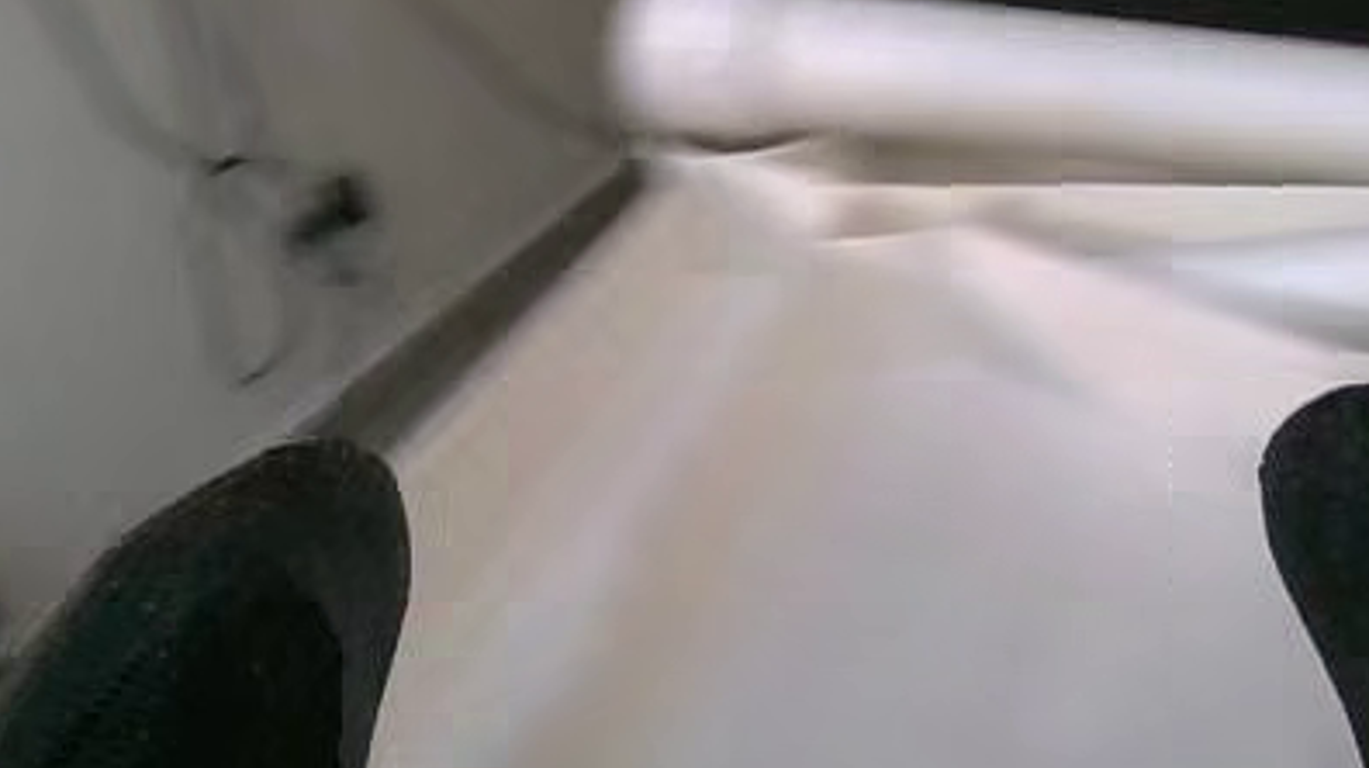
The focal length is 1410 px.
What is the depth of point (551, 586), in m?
0.216
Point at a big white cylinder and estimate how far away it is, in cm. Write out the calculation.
Position in the image: (734, 50)
Endpoints: (1219, 177), (1230, 35)
Size in the image = √((1230 − 1219)² + (177 − 35)²) = 142 px
True size ≈ 3.1 cm
Depth = focal length × true size / size in the image = 1410 × 3.1 / 142 = 30.8 cm
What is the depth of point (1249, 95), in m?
0.285
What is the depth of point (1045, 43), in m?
0.306
